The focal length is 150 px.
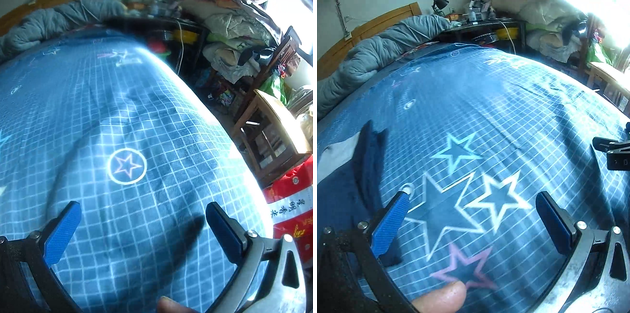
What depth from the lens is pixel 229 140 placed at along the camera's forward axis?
193 mm

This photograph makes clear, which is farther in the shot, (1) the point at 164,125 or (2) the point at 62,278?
(1) the point at 164,125

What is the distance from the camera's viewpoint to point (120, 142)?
16.9cm

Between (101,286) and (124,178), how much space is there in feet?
0.359

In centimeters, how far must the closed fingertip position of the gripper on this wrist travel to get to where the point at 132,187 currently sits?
2.6

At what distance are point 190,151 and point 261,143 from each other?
97.3 centimetres

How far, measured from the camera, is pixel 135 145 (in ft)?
0.555

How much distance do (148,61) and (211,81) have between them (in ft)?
3.588

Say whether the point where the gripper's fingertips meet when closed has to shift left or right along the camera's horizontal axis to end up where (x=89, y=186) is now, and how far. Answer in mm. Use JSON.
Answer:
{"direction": "left", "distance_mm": 58}

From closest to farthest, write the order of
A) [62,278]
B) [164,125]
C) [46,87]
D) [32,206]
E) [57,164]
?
[62,278], [32,206], [57,164], [164,125], [46,87]

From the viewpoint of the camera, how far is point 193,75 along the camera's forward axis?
127.1 centimetres

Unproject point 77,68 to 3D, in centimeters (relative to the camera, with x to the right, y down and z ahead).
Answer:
(-18.5, -21.6, 27.8)

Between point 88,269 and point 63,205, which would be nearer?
point 88,269

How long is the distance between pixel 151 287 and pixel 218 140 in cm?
18.4

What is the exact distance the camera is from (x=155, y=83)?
0.764 ft

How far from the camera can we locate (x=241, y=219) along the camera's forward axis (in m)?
0.132

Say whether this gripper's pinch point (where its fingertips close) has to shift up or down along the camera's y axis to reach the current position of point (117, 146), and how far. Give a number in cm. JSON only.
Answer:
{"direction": "up", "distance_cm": 5.4}

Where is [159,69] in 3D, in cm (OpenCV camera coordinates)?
(0.8, -17.6, 26.6)

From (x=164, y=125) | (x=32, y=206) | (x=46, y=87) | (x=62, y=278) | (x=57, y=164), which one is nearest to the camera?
(x=62, y=278)

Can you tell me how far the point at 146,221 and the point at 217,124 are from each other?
163 millimetres

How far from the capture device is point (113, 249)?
0.107 m

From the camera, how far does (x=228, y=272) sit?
0.321ft

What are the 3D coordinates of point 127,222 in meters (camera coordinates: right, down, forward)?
(-0.026, 0.059, 0.123)

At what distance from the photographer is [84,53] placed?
13.16 inches

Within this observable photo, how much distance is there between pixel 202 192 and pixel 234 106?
1216 millimetres

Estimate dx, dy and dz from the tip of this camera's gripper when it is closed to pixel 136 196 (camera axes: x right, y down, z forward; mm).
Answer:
(-10, -5, 11)

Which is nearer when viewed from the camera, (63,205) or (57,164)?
(63,205)
